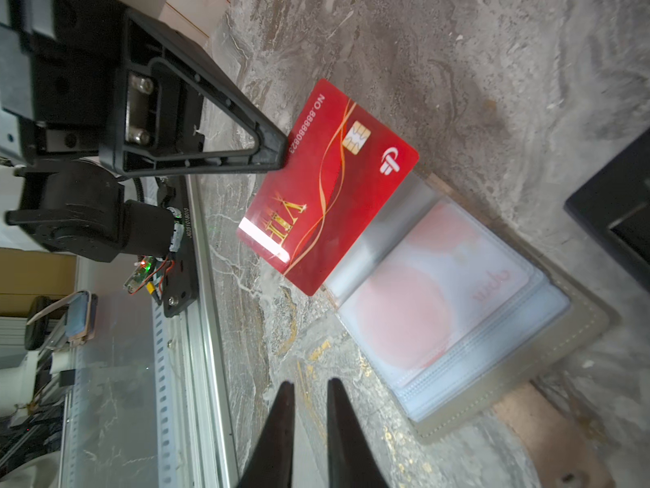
Q1. The red VIP card seen at 329,185 is how far from the camera, in cm? Answer in a sentence.
A1. The red VIP card seen at 329,185 appears at a camera distance of 12.8cm.

Q2. Camera-to-surface at 79,212 range, in cm? Answer in a sentence.
A2. The camera is separated from the surface at 79,212 by 24.5cm.

Q3. Please give distance of the surface at 405,464 from the red VIP card seen at 329,185. In cm, please. Answer in a sentence.
A3. The Euclidean distance from the surface at 405,464 to the red VIP card seen at 329,185 measures 15.1cm.

Q4. Estimate how far from the lens the surface at 105,225 is. In cm, please. Answer in a sentence.
A4. The surface at 105,225 is at a depth of 26.1cm.

Q5. Which has more distance from the camera: the surface at 624,117 or the surface at 191,217? Answer in a sentence.
A5. Of the two, the surface at 191,217 and the surface at 624,117, the farther is the surface at 191,217.

Q6. Would you say the surface at 252,426 sits under 50cm away from the camera?
A6. Yes.

Q7. Compute the depth of the surface at 405,464 in camera coordinates. In cm, please. Answer in a sentence.
A7. The distance from the camera to the surface at 405,464 is 15.8cm.

